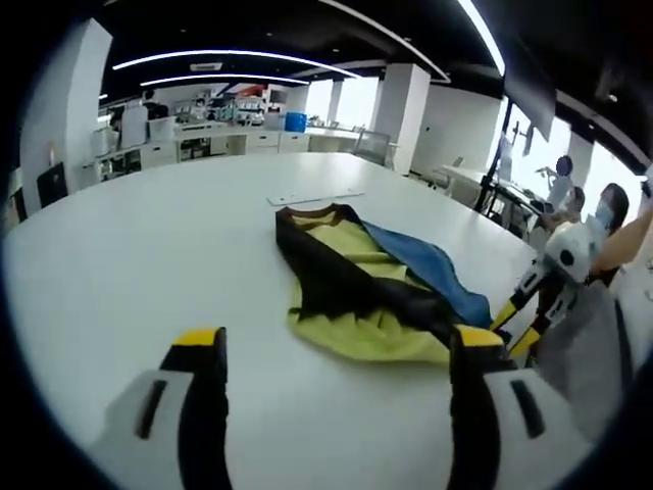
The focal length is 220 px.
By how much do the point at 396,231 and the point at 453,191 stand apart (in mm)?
2478

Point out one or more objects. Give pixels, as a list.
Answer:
- white table [143,245]

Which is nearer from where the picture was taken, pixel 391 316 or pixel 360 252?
pixel 391 316

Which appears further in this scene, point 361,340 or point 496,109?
point 496,109

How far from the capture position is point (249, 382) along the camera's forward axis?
0.513 feet

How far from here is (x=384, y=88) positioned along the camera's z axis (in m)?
3.903

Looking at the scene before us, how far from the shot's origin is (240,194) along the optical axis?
508 millimetres

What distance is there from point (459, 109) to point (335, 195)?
5246 mm

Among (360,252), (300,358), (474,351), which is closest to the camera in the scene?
(474,351)

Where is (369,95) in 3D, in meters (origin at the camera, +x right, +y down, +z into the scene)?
(0.942, -3.951, 4.944)

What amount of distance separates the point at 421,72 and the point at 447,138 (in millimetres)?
1699

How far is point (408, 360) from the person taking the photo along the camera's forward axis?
7.98 inches

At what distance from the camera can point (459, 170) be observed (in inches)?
88.44

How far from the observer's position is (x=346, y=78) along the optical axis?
5279 mm

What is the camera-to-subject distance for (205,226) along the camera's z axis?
36.1 cm

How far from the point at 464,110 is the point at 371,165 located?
467.2 centimetres

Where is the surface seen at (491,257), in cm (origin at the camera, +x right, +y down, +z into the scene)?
(39.7, 4.9, 44.4)

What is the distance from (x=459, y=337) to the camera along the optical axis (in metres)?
0.086
